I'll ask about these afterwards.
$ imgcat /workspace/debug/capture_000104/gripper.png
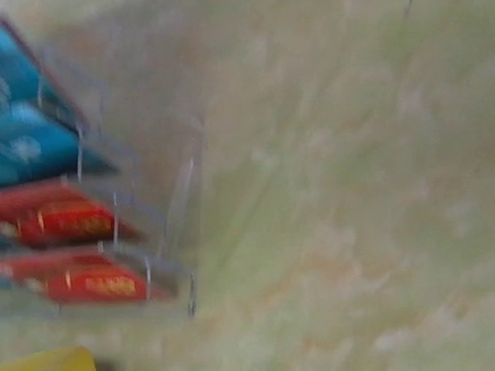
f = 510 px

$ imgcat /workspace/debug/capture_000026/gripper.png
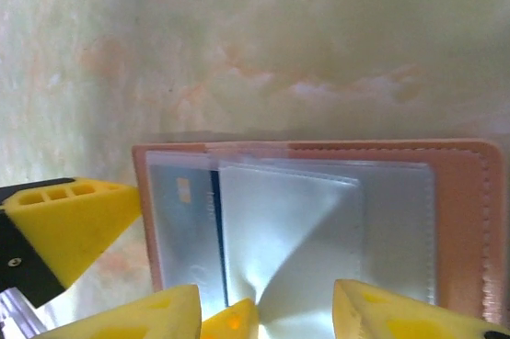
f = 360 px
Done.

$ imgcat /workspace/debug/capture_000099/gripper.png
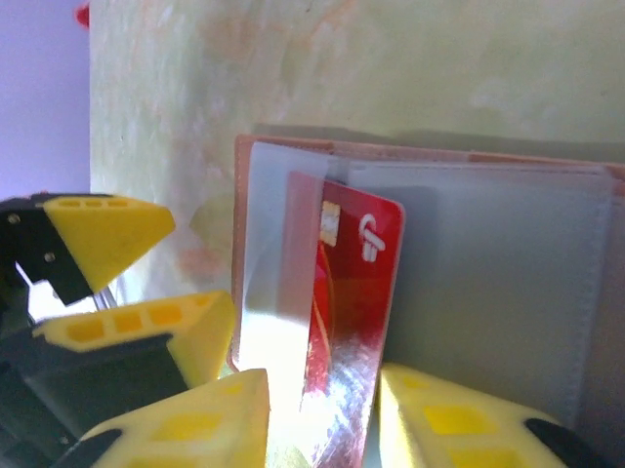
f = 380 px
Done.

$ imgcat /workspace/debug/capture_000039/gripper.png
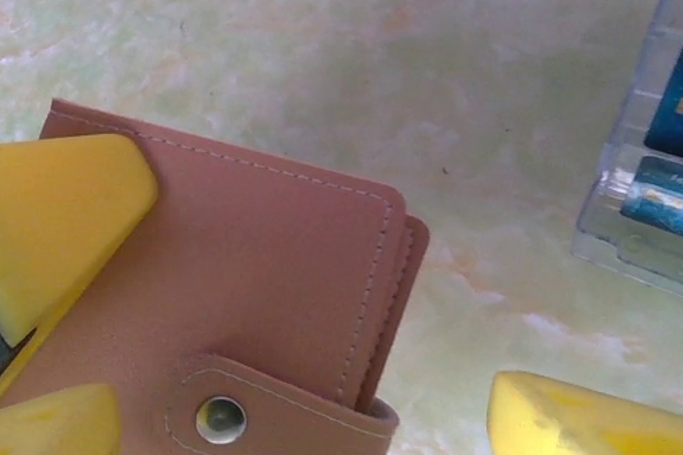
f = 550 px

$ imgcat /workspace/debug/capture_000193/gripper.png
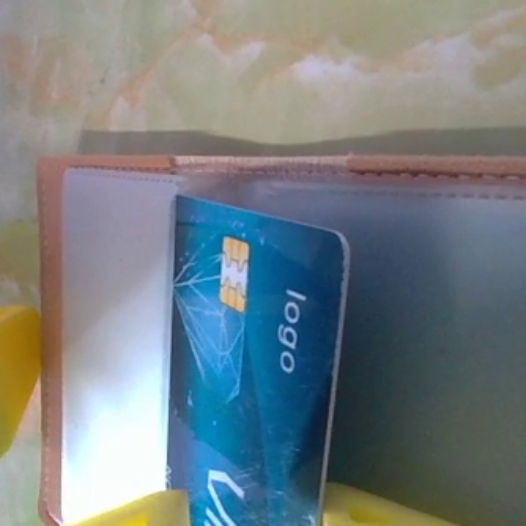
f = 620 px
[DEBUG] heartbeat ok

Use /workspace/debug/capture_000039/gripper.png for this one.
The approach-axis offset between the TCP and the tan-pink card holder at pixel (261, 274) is 2 cm.
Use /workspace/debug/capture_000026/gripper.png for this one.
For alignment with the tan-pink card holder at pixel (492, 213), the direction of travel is right.
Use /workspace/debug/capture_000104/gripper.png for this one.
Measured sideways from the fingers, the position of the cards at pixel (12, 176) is 15 cm to the left.
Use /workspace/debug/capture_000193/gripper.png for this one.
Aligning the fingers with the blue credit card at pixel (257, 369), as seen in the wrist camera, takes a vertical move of 2 cm up.
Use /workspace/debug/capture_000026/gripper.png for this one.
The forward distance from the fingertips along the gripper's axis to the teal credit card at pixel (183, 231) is 7 cm.
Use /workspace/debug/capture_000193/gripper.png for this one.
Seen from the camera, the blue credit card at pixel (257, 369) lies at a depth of 9 cm.
